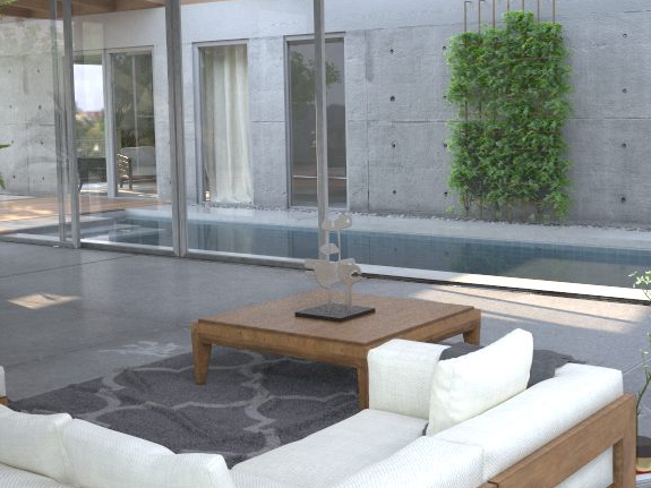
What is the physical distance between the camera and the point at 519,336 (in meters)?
3.23

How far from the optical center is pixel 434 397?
2965 mm

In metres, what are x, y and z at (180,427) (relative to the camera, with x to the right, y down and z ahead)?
(-0.64, 0.81, 4.57)

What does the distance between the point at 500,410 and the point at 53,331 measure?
4.43 metres

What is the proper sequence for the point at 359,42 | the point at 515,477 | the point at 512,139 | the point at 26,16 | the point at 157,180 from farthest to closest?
the point at 359,42 > the point at 512,139 > the point at 26,16 > the point at 157,180 > the point at 515,477

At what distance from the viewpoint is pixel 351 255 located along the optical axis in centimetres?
1028

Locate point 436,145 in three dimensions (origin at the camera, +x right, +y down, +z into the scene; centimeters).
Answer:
(143, -127, 1287)

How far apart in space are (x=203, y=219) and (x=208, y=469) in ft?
25.2

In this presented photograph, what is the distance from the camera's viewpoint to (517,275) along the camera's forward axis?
28.8 feet

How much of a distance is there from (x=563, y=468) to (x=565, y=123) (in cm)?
924

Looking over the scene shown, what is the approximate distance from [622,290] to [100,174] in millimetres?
5642

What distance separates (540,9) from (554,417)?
9.56 metres

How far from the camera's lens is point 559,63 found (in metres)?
11.4

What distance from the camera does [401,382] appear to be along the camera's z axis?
371 centimetres

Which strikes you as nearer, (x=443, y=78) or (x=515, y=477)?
(x=515, y=477)

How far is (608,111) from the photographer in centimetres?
1135

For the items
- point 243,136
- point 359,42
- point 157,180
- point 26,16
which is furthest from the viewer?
point 359,42

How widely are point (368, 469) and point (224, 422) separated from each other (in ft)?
7.27

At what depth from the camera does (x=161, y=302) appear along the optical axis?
7625 millimetres

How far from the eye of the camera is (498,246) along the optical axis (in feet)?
35.0

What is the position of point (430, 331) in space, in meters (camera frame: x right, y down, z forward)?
(0.52, 0.43, 4.97)

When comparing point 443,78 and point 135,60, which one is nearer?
point 135,60
